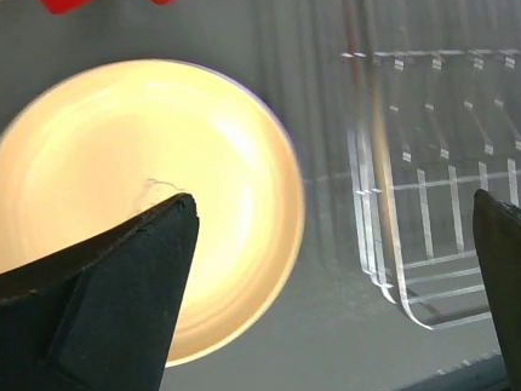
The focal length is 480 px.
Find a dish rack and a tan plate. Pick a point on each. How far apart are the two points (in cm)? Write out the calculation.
Dish rack: at (497, 69), depth ≈ 45.0 cm
Tan plate: at (127, 134), depth ≈ 32.8 cm
Difference in the image plane ≈ 30.7 cm
Depth difference = 45.0 - 32.8 = 12.2 cm
Distance = √(difference in the image plane² + depth difference²) = √(30.7² + 12.2²) = 33.0 cm
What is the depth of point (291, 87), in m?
0.382
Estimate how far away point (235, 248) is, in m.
0.343
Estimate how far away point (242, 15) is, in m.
0.374
